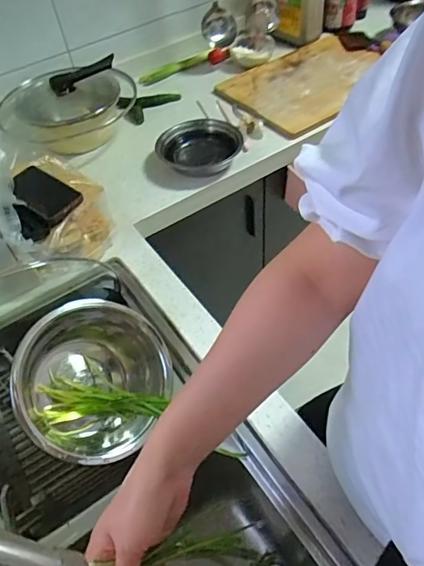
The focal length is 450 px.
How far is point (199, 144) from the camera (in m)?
0.913
